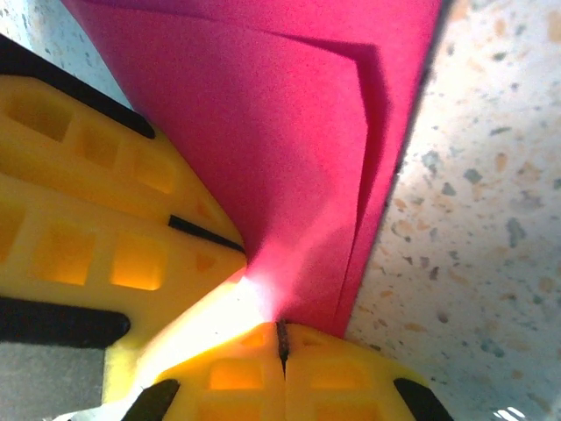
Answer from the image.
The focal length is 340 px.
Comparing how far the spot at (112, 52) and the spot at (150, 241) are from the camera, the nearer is the spot at (150, 241).
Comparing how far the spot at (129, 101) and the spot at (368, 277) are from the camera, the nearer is the spot at (368, 277).
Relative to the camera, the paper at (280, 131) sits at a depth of 6.3 cm.
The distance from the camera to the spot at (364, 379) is 6.5 cm.
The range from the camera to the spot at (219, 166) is 7.8 cm.
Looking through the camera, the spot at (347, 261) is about 6.8 cm away.
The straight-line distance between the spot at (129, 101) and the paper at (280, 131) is 5.2 cm.
